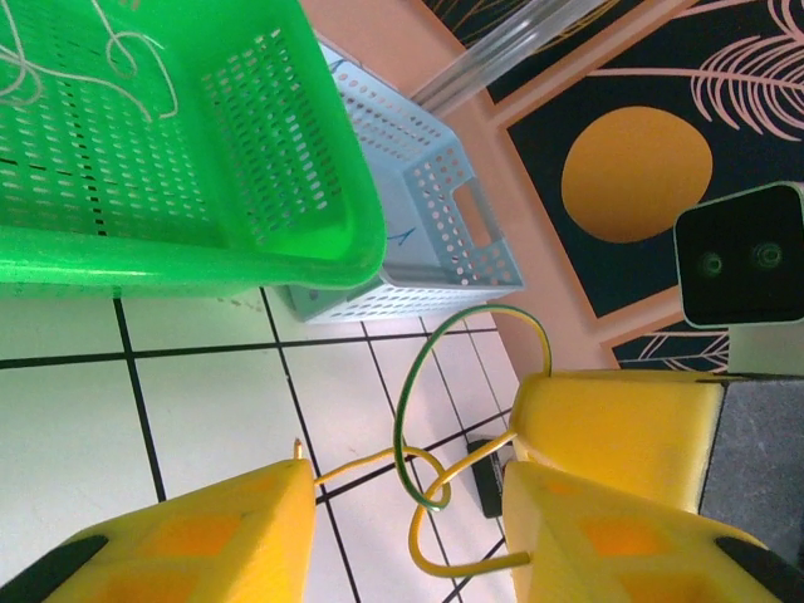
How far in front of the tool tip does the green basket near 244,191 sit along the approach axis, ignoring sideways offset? 26.1 centimetres.
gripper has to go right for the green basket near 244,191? No.
